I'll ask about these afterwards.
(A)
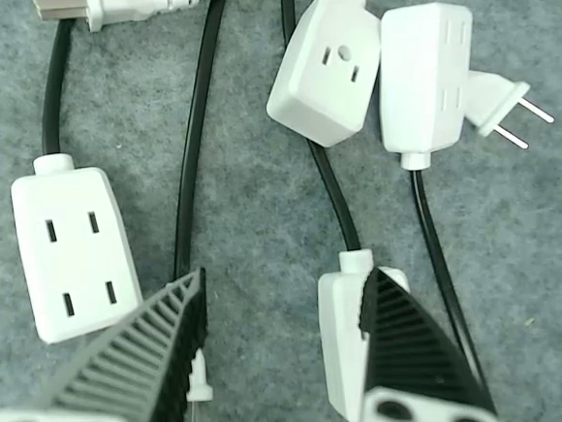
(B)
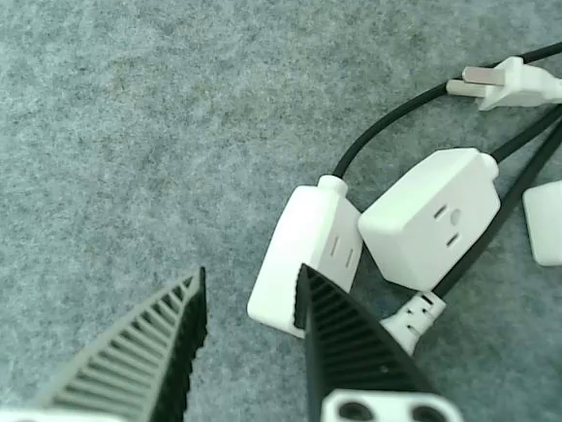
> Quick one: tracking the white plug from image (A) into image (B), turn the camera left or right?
Right.
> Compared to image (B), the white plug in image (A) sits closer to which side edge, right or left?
Left.
